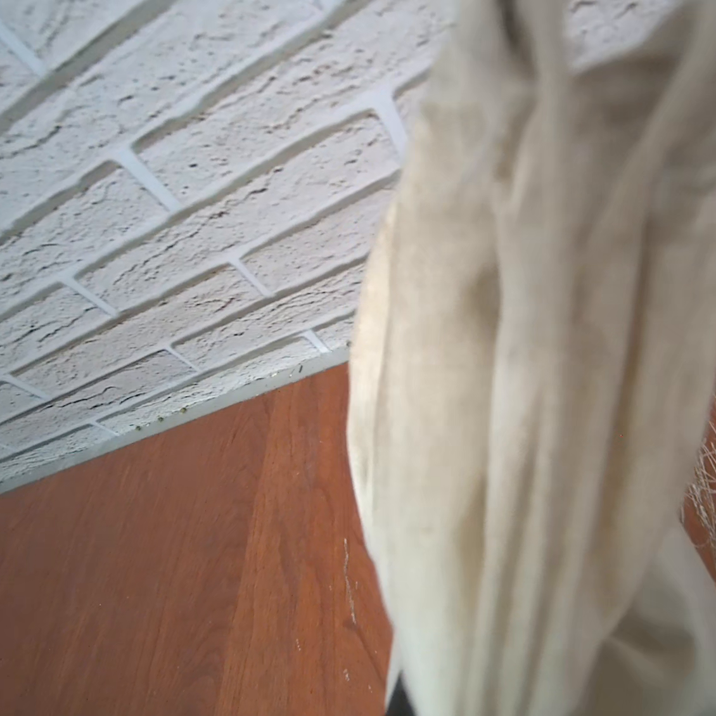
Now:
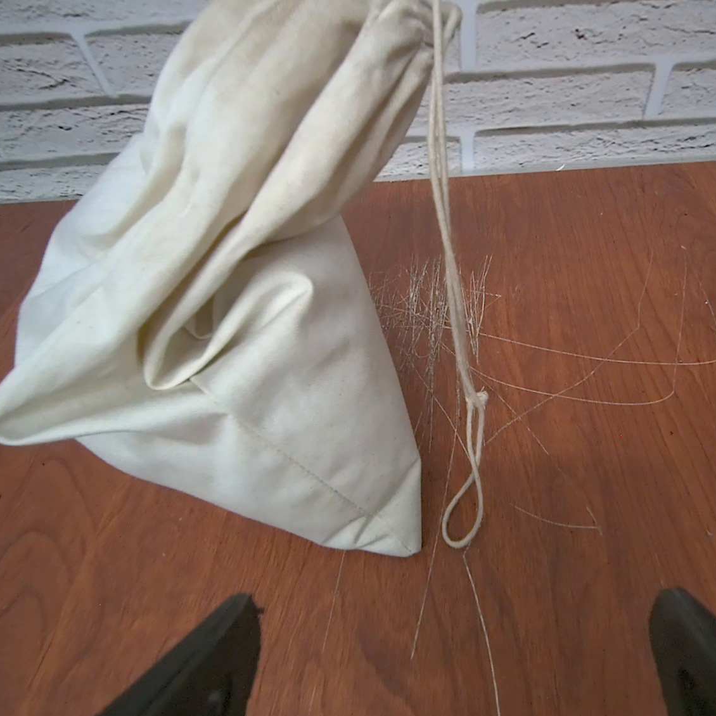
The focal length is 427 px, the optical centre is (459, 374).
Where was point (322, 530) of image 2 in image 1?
out of view
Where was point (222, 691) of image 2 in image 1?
on the gripper
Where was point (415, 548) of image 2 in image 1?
out of view
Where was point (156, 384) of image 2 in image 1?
out of view
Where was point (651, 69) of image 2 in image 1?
out of view
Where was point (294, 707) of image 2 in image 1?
out of view
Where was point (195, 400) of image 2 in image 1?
out of view
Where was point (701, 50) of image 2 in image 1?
out of view
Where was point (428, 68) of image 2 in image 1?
moved
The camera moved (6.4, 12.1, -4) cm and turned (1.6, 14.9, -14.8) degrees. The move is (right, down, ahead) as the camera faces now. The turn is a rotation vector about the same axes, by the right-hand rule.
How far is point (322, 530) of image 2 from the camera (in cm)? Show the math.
In image 1: out of view, so can't triangulate
Estimated depth ≈ 19.1 cm
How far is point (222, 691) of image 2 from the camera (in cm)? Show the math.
In image 1: it moves with the camera, so can't triangulate
Estimated depth ≈ 7.5 cm
